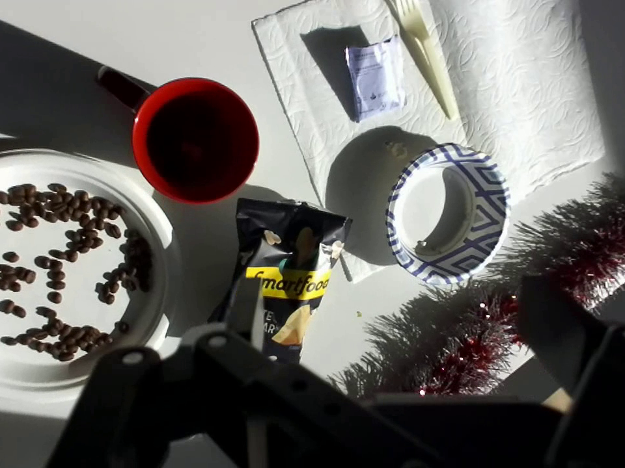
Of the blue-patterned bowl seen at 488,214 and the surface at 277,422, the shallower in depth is the surface at 277,422.
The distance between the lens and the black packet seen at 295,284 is 0.43 meters.
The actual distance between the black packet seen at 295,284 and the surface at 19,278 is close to 0.24 meters.
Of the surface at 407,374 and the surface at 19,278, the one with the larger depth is the surface at 407,374.
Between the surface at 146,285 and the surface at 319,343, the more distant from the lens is the surface at 319,343.
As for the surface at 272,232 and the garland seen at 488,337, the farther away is the garland seen at 488,337.
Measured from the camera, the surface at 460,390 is 0.54 meters away.
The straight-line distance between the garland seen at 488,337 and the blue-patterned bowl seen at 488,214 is 0.14 meters.
